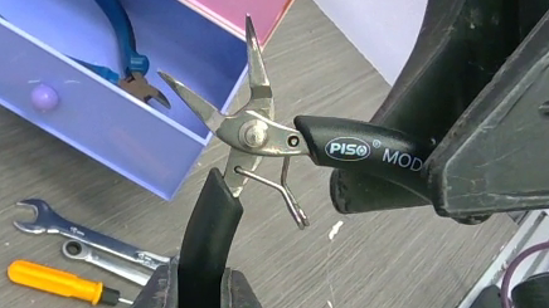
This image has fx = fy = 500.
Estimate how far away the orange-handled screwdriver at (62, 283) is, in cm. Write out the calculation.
True size ~ 8.8 cm
Opposite edges: (8, 268), (118, 300)
Size in pixels = sqrt((118 - 8)**2 + (300 - 268)**2) = 115 px
Depth = focal length * true size / size in pixels = 500 * 8.8 / 115 = 38.3 cm
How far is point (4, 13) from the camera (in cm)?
40.2
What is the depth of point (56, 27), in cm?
41.6
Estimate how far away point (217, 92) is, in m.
0.44
